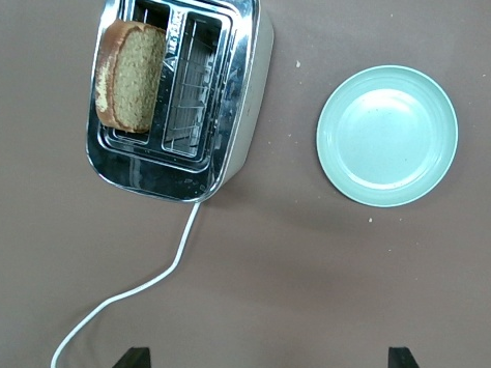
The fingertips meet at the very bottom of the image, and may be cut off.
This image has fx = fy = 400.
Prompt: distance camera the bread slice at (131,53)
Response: 14.5 inches

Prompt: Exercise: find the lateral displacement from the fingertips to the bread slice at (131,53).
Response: left 5.6 inches

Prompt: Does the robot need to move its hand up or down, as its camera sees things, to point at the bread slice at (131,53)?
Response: up

